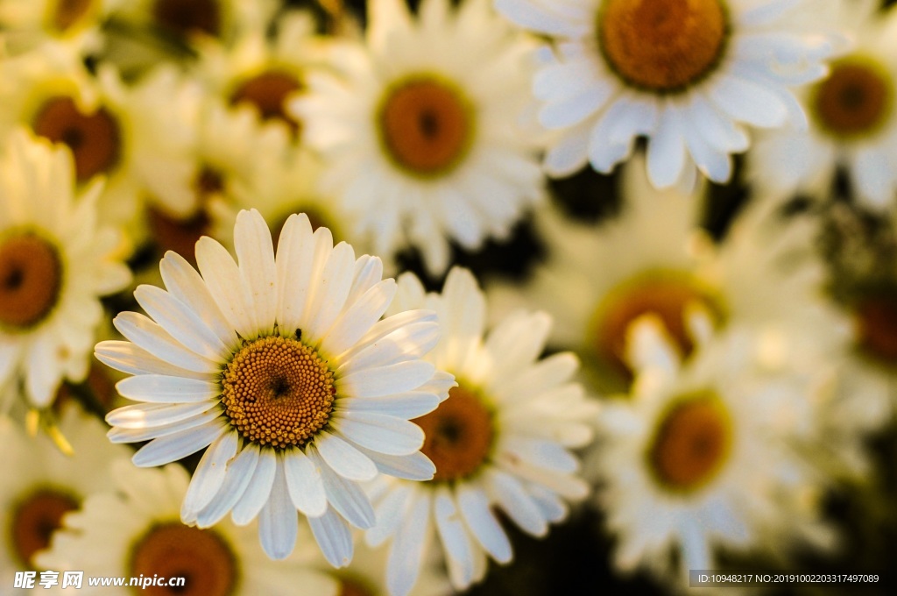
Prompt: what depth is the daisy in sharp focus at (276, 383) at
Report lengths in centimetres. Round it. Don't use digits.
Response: Nineteen centimetres

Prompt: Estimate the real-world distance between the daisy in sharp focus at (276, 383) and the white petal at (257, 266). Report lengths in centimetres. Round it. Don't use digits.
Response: Two centimetres

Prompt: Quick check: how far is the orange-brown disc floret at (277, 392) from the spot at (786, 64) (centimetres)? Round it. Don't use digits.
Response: Ten centimetres

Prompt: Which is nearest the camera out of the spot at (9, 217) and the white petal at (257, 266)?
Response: The white petal at (257, 266)

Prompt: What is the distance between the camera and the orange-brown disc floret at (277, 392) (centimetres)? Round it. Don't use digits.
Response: Nineteen centimetres

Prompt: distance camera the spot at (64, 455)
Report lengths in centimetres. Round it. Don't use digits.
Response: Twenty-three centimetres

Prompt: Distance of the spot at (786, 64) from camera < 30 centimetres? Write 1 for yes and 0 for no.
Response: 1

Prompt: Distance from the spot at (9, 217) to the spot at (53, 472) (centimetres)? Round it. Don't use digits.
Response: Five centimetres

